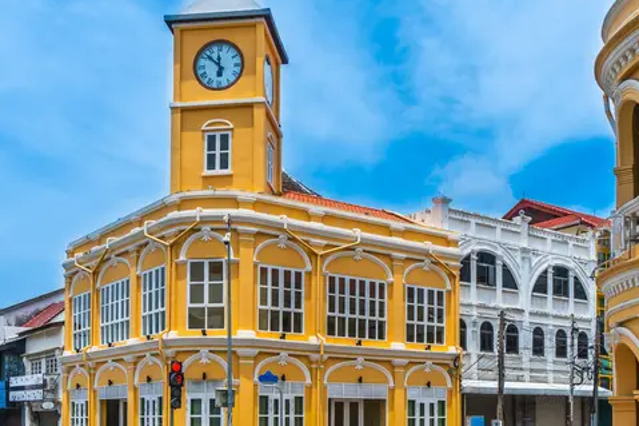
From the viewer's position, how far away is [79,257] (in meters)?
39.8

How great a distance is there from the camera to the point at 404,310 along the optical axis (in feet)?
119

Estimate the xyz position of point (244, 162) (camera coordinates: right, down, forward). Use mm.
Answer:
(-2515, -1707, 34421)

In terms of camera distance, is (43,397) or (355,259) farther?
(43,397)

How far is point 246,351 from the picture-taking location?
31.4 meters

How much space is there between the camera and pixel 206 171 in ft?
114

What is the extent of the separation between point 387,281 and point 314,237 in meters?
3.75

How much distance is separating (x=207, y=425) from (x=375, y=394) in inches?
268

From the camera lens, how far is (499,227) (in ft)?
145

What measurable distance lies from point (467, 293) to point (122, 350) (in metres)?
15.0

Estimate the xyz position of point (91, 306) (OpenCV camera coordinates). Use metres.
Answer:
(-8.55, 3.50, 38.37)

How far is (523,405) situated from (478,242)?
8.23 metres

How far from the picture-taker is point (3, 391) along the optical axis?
50.8 meters

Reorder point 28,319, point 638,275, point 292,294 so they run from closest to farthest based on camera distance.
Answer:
1. point 638,275
2. point 292,294
3. point 28,319

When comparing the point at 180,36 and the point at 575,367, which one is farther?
the point at 575,367

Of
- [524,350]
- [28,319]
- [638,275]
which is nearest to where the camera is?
[638,275]

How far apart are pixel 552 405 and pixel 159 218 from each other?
2272 cm

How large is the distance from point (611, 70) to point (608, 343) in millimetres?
3814

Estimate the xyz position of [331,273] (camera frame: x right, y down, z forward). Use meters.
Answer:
(0.41, 2.02, 34.47)

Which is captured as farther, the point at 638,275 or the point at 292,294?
the point at 292,294

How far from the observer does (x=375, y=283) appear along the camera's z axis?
118ft

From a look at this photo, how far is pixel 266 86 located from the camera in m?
35.5

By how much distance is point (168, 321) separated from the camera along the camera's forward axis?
105 ft
